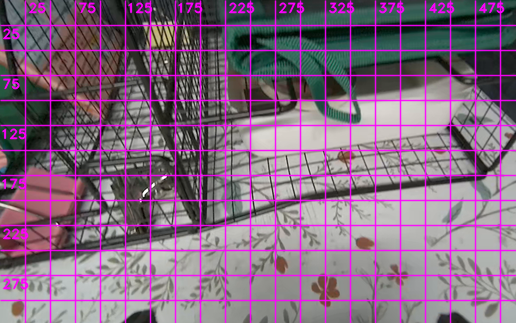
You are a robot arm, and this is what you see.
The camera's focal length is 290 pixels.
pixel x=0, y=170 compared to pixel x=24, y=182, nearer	pixel x=24, y=182
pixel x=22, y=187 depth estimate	22 cm
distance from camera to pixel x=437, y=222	19 cm
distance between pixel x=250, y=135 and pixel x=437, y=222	15 cm
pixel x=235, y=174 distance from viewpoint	24 cm
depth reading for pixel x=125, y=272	20 cm
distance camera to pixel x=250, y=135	21 cm
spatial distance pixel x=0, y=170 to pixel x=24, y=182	6 cm
